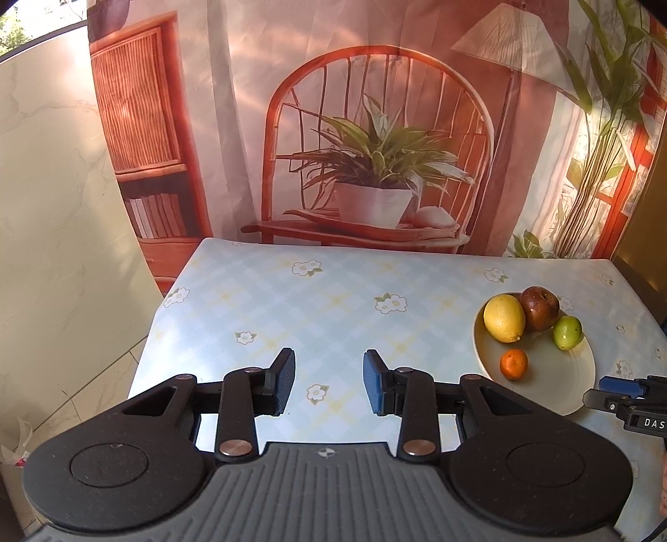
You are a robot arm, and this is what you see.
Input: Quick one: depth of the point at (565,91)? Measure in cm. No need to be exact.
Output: 34 centimetres from the camera.
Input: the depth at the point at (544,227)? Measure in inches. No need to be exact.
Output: The point at (544,227) sits about 22 inches away.
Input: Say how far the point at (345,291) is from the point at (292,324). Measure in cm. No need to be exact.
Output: About 9 centimetres, straight-line.
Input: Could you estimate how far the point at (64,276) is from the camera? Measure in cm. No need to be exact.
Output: Around 60 centimetres.
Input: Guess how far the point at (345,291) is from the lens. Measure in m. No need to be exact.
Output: 0.41 metres or so.
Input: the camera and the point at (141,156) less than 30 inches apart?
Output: Yes
